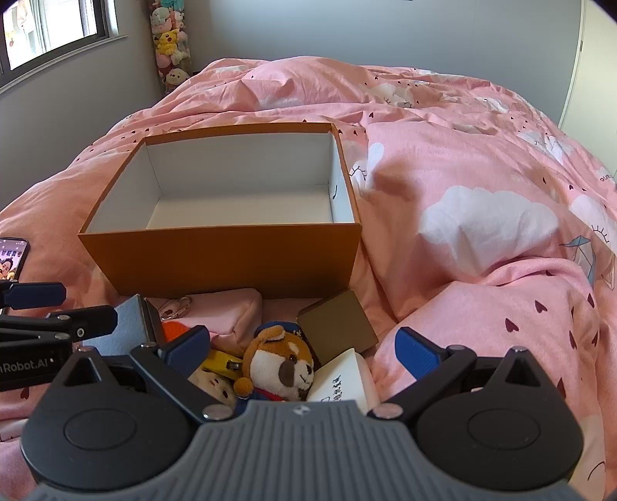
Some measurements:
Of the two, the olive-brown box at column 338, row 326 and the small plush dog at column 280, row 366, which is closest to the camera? the small plush dog
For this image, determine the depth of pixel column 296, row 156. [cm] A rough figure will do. 42 centimeters
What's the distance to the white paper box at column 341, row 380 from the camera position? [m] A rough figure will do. 0.20 meters
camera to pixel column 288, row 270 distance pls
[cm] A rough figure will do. 29 centimeters
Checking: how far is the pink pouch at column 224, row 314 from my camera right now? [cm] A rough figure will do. 26 centimeters
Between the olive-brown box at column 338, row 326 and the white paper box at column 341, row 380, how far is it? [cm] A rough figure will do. 6 centimeters
